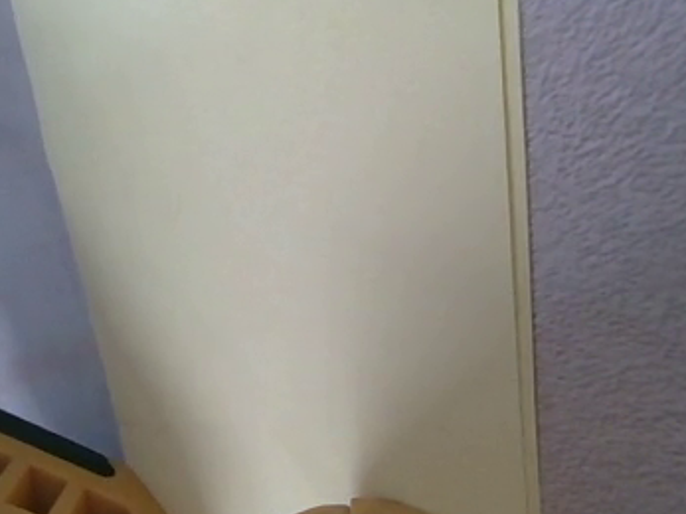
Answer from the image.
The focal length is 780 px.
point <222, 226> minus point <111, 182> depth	-21 millimetres.
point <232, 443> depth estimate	113 millimetres.
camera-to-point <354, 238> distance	77 millimetres.
